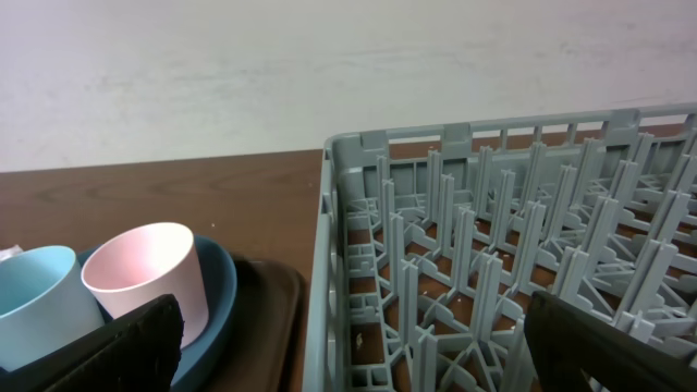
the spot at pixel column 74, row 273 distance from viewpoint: 24.9cm
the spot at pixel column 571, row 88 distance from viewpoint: 55.6cm
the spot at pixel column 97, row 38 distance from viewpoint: 53.7cm
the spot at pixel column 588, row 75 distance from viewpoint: 54.8cm
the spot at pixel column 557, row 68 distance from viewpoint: 54.2cm
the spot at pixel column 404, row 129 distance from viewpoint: 40.2cm
